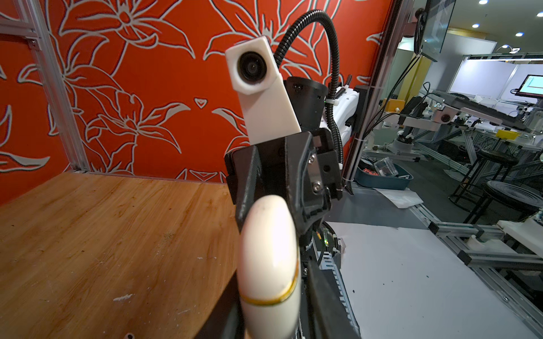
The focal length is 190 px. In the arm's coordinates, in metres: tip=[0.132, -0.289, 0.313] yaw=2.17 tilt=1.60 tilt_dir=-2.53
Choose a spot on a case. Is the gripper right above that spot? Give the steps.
Case: at (268, 250)
Where the gripper would land: (275, 271)
Gap right in the picture ≈ -0.004 m
Gap up in the picture ≈ -0.012 m (as if seen from straight overhead; perspective puts the point's pixel above the landing spot)
Picture right, in the arm's axes = (cos(yaw), sin(yaw)) = (cos(2.17), sin(2.17)) = (-0.564, 0.826)
Picture up, in the arm's axes = (-sin(yaw), cos(yaw)) = (-0.826, -0.564)
Move = gap right × picture right + gap up × picture up = -0.004 × (-0.564, 0.826) + (-0.012) × (-0.826, -0.564) = (0.012, 0.003) m
Goal = tip + move = (0.132, -0.289) + (0.012, 0.003) = (0.144, -0.286) m
Length of the move = √(0.012² + 0.003²) = 0.012 m
Lined up (within 0.02 m)? 0.012 < 0.02, so yes
